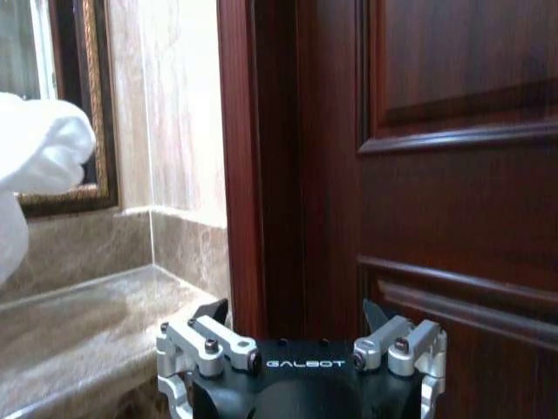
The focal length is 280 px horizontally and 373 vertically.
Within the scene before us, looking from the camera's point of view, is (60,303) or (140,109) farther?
(140,109)

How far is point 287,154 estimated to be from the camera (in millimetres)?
515

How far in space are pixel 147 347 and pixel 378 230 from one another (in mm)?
385

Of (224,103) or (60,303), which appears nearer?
(224,103)

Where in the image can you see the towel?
[37, 147]

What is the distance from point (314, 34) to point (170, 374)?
0.47m

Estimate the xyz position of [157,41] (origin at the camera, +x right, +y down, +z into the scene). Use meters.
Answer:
(-0.312, -0.318, 0.706)

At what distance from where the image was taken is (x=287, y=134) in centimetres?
51.3

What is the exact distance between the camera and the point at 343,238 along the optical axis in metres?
0.49

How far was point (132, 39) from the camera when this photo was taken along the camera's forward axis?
75.4 centimetres

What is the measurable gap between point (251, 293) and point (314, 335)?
14.6 cm

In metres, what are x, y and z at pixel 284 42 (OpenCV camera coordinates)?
(0.004, -0.222, 0.498)

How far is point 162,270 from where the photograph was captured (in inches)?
29.17

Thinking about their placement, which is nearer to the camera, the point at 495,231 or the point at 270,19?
the point at 495,231

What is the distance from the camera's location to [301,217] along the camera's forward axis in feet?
1.78

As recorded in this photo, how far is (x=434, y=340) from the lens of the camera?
6.42 inches

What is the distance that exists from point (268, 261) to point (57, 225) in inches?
19.94

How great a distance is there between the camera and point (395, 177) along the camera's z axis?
16.42 inches
